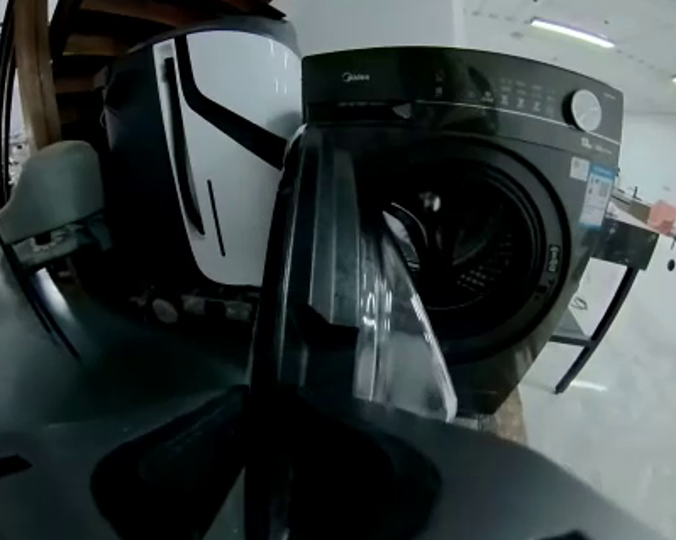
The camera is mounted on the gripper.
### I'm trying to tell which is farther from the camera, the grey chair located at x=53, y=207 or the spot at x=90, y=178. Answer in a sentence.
Comparing how far the grey chair located at x=53, y=207 and the spot at x=90, y=178 are from the camera, the farther is the spot at x=90, y=178.

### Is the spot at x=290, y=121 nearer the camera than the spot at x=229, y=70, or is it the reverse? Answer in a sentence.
Between the spot at x=290, y=121 and the spot at x=229, y=70, the one more in the foreground is the spot at x=229, y=70.

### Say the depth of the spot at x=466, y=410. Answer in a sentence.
Measured from the camera, the spot at x=466, y=410 is 70 cm away.

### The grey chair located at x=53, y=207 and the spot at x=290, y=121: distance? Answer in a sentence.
The grey chair located at x=53, y=207 and the spot at x=290, y=121 are 79 cm apart.

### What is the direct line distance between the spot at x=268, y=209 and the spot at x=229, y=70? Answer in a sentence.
In the real scene, the spot at x=268, y=209 and the spot at x=229, y=70 are separated by 39 cm, point to point.

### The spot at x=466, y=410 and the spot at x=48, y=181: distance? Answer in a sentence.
The real-world distance between the spot at x=466, y=410 and the spot at x=48, y=181 is approximately 143 cm.

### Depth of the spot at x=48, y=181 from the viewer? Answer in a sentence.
From the lens, the spot at x=48, y=181 is about 43 cm away.

